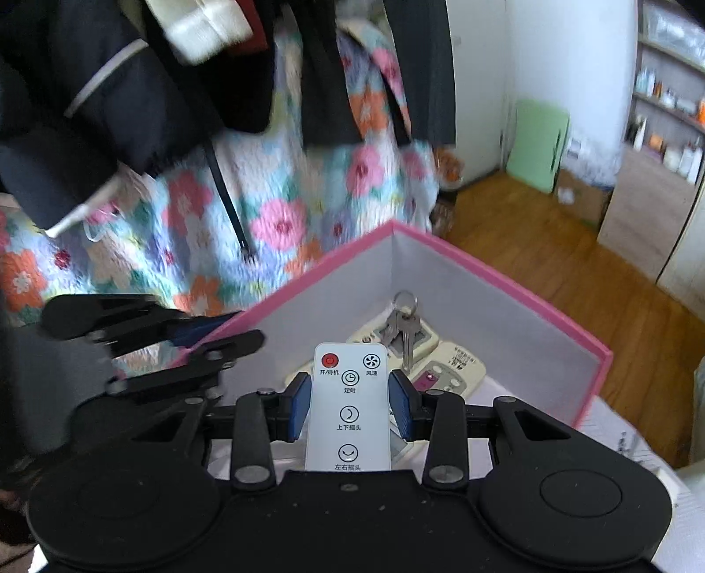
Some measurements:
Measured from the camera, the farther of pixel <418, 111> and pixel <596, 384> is pixel <418, 111>.
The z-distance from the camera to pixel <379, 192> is 987 millimeters.
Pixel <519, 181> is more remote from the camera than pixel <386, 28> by 1242 millimeters.
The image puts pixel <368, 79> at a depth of 766 millimeters.
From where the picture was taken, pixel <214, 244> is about 808 millimeters away.
